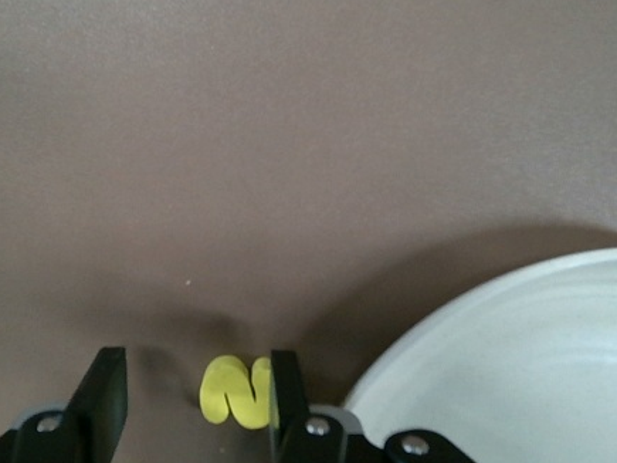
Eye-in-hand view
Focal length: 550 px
> can u tell if the beige plate at [573, 365] is left or right of gripper
Reply in plain English.
Right for the beige plate at [573, 365].
> How far to go forward till I'm level with the beige plate at [573, 365]? Reply in plain English.
0.5 cm or so.
> wrist camera vertical offset from the tool axis to the beige plate at [573, 365]
Reply in plain English.
Estimate: 0.2 cm up.
